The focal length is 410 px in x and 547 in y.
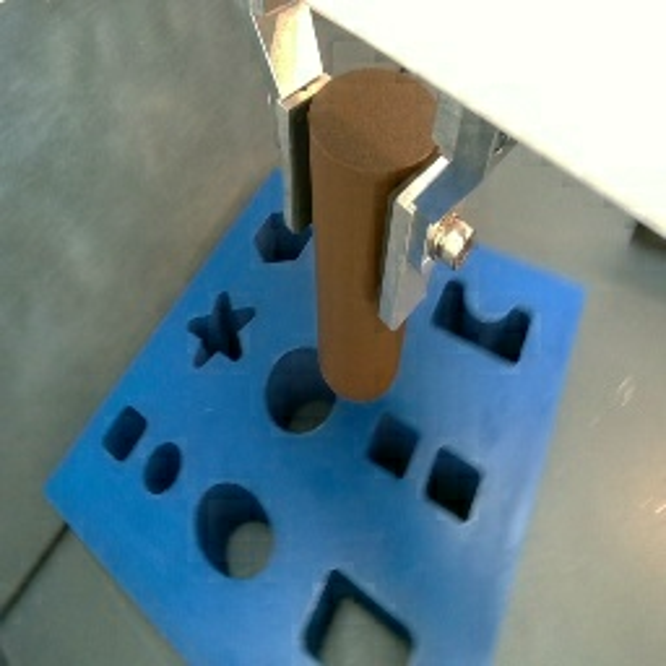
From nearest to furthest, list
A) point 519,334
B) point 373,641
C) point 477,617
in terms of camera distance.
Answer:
1. point 477,617
2. point 373,641
3. point 519,334

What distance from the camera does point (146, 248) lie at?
0.986ft

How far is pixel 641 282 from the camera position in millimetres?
289

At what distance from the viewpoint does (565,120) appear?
0.06m

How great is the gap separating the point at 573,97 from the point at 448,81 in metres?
0.02

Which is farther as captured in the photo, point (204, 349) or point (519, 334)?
point (204, 349)

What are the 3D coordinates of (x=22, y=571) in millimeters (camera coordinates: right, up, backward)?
(-189, -110, -252)

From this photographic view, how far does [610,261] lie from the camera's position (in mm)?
301

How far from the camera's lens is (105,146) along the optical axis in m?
0.29

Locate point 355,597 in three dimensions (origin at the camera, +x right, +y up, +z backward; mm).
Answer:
(15, -101, -209)

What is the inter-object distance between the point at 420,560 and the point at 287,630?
0.207ft

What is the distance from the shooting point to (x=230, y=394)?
238mm

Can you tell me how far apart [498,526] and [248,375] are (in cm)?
14.4

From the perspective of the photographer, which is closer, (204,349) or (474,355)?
(474,355)

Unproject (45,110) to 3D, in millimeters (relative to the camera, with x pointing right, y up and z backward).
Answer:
(-189, 114, -272)

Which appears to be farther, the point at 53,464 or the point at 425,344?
the point at 53,464

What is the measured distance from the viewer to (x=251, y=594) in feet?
0.61

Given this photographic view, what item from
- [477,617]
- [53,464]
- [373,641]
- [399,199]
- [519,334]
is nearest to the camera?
[399,199]

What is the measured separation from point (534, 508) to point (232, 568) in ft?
0.58

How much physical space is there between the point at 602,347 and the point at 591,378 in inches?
0.84

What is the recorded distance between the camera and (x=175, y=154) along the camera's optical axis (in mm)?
315

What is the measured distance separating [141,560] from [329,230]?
15.8 centimetres

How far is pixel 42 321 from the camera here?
0.868 ft
